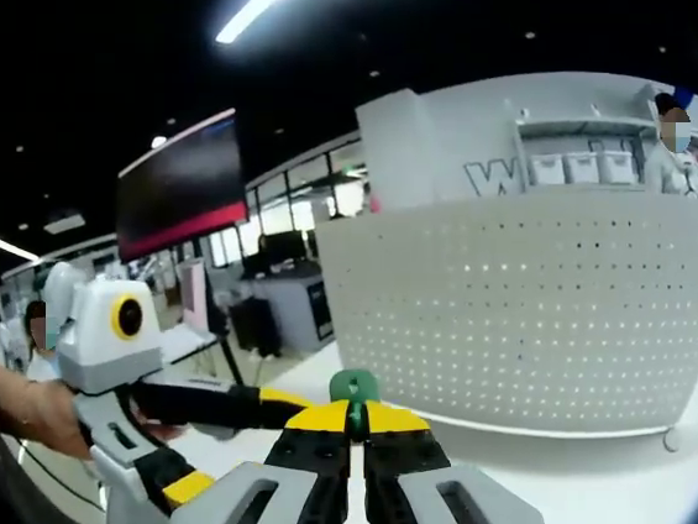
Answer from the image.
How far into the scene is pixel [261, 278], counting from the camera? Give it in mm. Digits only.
2722
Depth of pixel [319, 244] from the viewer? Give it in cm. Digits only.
48.5
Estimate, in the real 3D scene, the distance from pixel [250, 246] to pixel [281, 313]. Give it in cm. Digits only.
313.1
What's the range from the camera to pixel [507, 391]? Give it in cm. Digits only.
30.6
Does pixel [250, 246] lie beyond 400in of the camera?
no
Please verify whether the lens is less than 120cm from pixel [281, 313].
no
